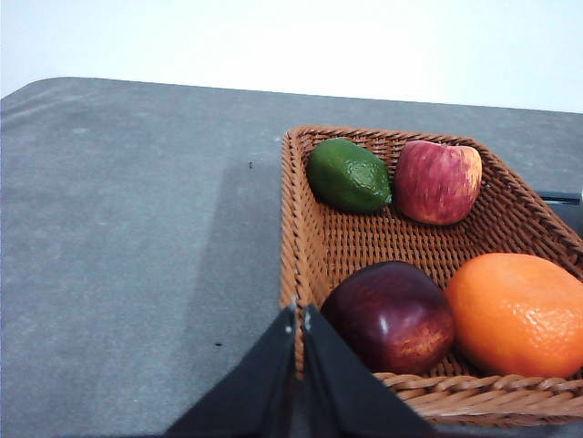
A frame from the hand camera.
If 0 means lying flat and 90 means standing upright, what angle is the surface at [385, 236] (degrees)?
2
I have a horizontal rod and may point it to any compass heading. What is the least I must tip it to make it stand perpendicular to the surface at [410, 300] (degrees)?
74
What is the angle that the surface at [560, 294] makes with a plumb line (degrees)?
83
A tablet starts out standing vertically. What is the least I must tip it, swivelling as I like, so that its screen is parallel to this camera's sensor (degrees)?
33
